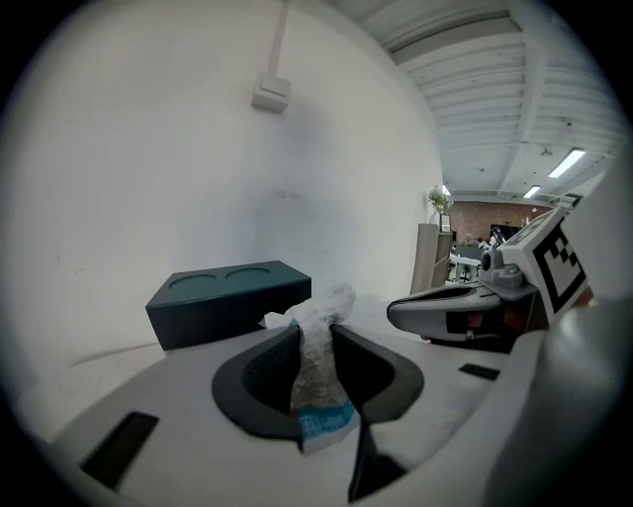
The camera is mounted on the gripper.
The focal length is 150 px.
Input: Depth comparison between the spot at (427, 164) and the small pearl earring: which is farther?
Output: No small pearl earring in view.
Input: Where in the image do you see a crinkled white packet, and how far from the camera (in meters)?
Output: (317, 371), 0.089 m
